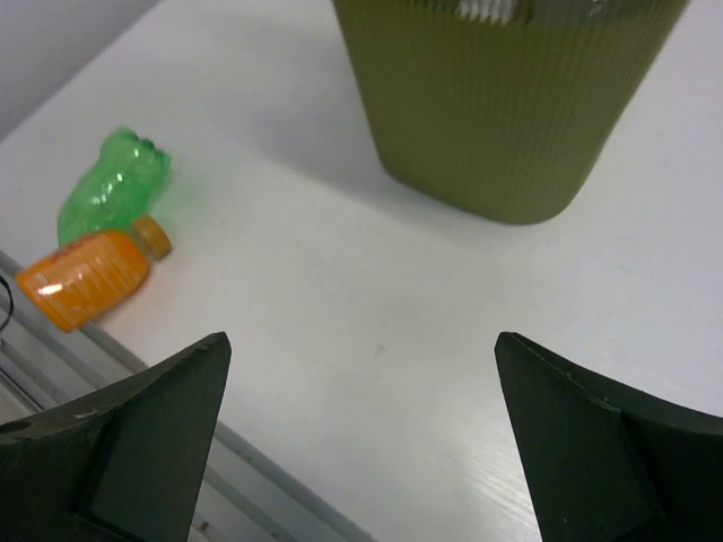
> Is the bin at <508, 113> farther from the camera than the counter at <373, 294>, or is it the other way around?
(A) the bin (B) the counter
B
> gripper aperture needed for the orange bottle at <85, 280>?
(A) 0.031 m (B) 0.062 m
B
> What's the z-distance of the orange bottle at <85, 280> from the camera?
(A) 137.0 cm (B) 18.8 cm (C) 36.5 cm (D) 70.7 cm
C
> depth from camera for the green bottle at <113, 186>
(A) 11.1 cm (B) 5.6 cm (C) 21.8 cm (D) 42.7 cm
D
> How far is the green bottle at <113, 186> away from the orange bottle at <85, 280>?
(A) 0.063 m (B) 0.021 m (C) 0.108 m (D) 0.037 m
C
